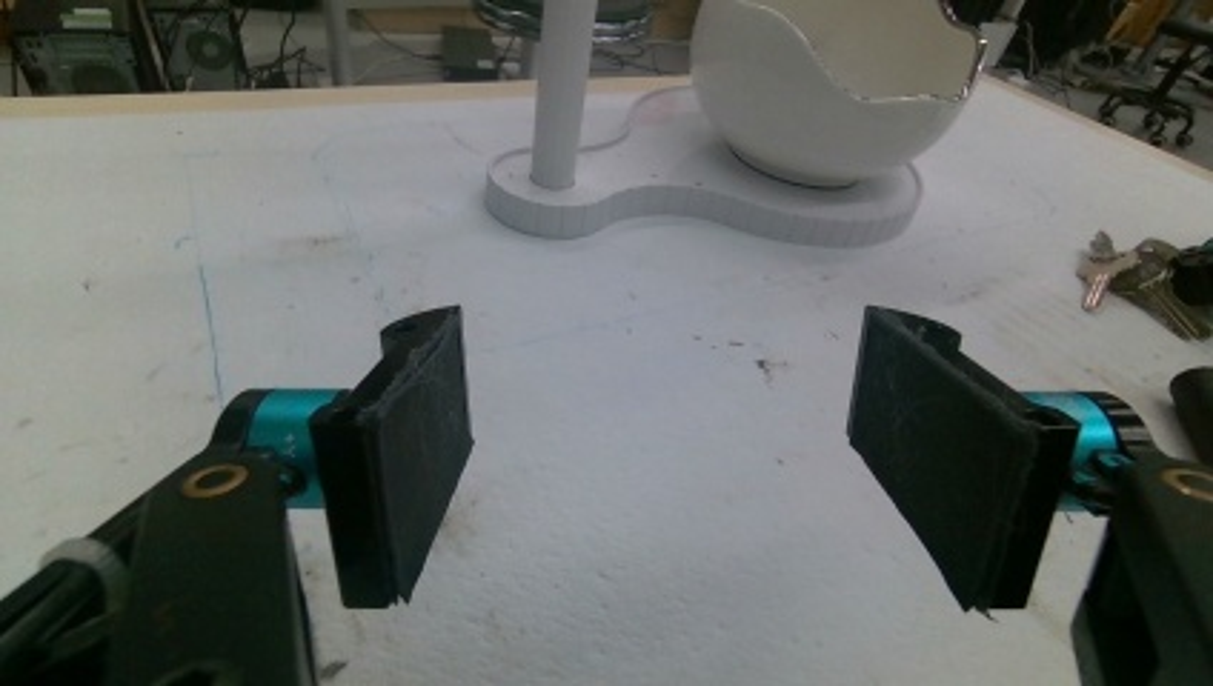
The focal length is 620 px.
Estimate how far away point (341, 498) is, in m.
0.073
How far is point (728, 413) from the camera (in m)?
0.207
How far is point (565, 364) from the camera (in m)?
0.213
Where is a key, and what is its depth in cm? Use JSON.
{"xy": [1105, 264], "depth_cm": 32.3}
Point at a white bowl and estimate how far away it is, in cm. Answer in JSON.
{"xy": [831, 78], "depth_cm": 25.4}
